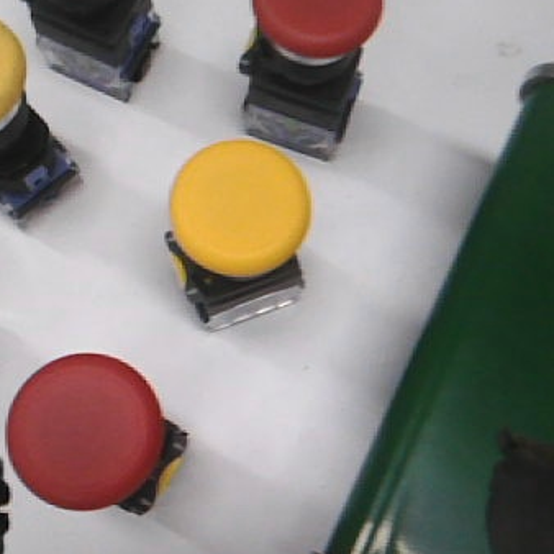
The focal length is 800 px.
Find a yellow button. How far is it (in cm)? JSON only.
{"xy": [240, 200], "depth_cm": 21.3}
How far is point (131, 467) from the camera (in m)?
0.194
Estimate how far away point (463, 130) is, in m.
0.302
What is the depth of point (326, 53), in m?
0.229
